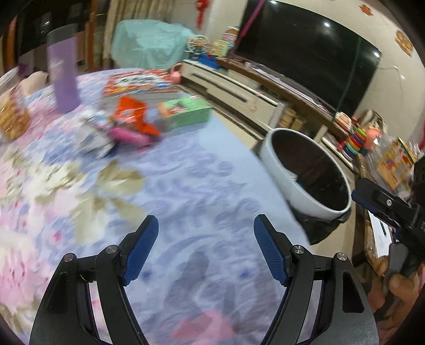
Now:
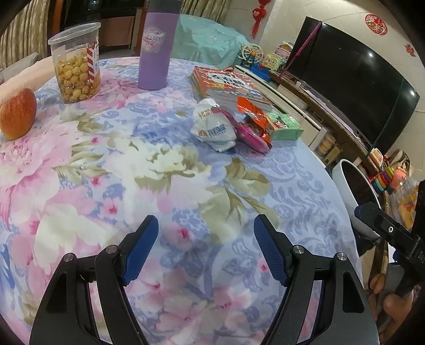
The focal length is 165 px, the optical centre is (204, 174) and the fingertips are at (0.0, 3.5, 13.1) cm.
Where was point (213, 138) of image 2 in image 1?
[89, 147]
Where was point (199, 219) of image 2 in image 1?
[70, 224]
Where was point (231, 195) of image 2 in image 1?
[98, 198]
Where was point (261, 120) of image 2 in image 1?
[139, 113]
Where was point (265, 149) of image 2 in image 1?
[144, 142]
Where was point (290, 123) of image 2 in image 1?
[193, 105]
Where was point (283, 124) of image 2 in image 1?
[182, 108]
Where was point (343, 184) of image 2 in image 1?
[270, 159]
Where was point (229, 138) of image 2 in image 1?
[103, 142]
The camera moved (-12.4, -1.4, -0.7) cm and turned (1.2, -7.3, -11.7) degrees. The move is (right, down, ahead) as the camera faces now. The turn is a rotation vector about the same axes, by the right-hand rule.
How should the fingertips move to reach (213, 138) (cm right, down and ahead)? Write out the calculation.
Match in image 1: (89, 147)
Lens distortion: too large to triangulate
Depth by eye ≈ 19.2 cm
Right of the camera = (x − centre x) × depth ÷ focal length = (213 − 204) × 19.2 ÷ 165 = 1.0 cm
Down from the camera = (y − centre y) × depth ÷ focal length = (138 − 174) × 19.2 ÷ 165 = -4.2 cm
From the fingertips = (right, down, depth) − fingertips = (1.0, -4.2, 19.2) − (0.0, 3.5, 13.1) = (1.0, -7.7, 6.1) cm
Between the fingers? no
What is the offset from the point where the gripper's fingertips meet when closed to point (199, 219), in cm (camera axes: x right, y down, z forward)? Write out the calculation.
Match in image 1: (70, 224)
Lens distortion: too large to triangulate
Depth by eye ≈ 14.2 cm
Right of the camera = (x − centre x) × depth ÷ focal length = (199 − 204) × 14.2 ÷ 165 = -0.4 cm
Down from the camera = (y − centre y) × depth ÷ focal length = (219 − 174) × 14.2 ÷ 165 = 3.9 cm
From the fingertips = (right, down, depth) − fingertips = (-0.4, 3.9, 14.2) − (0.0, 3.5, 13.1) = (-0.4, 0.4, 1.1) cm
Between the fingers? maybe
